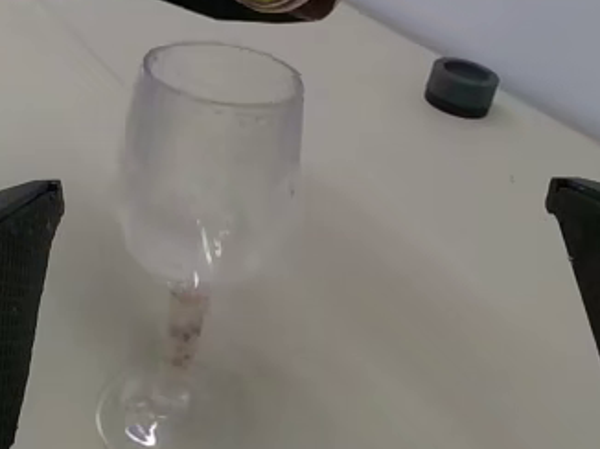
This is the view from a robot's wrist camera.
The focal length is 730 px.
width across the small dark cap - 6.0 cm
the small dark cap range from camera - 67.0 cm
